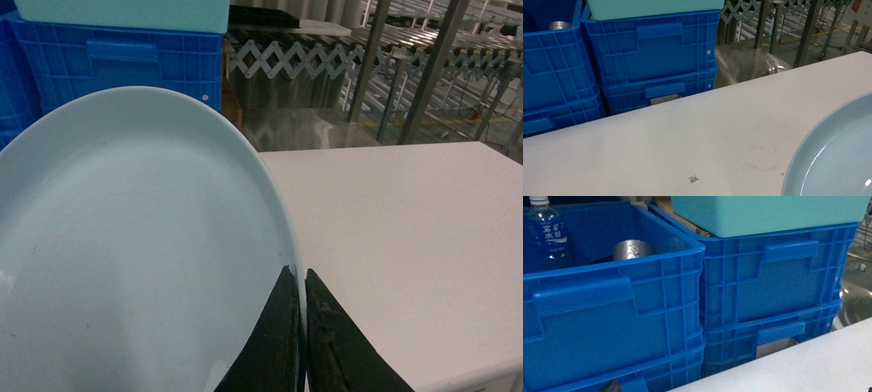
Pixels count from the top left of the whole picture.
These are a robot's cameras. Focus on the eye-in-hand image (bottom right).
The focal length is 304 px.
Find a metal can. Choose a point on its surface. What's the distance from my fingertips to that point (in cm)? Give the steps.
Where the fingertips would meet: at (749, 391), depth ≈ 10.0 cm
Metal can: at (632, 250), depth ≈ 53.9 cm
Forward = object depth − fingertip depth = 53.9 − 10.0 = 43.9 cm
Right of the fingertips ≈ -16.9 cm
Down from the fingertips ≈ -15.2 cm
Straight-line distance = √(forward² + right² + down²) = √(43.9² + (-16.9)² + (-15.2)²) = 49.4 cm
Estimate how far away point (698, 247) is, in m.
0.400
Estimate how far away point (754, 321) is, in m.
0.541
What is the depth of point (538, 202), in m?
0.550
